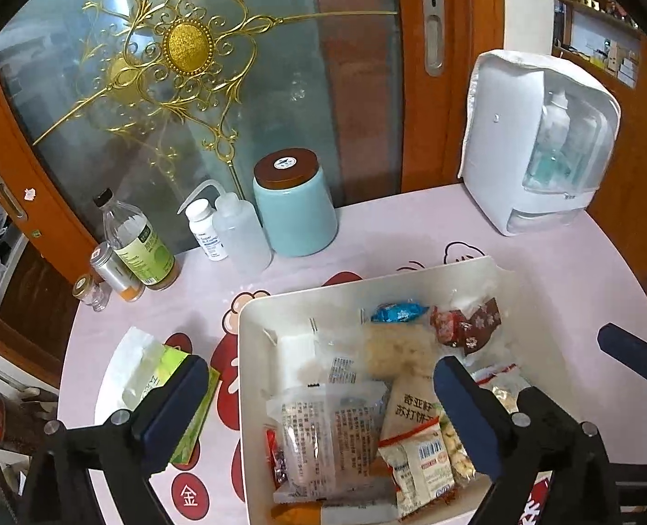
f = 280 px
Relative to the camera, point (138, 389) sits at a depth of 0.230 meters.
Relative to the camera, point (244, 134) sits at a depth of 0.393 meters.
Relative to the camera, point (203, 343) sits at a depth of 0.359 meters.
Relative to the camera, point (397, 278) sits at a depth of 0.289 meters.
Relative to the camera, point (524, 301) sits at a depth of 0.259 meters.
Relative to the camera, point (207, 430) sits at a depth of 0.279 meters.
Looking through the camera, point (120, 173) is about 0.369 meters away.
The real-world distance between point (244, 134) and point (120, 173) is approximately 0.225 meters.
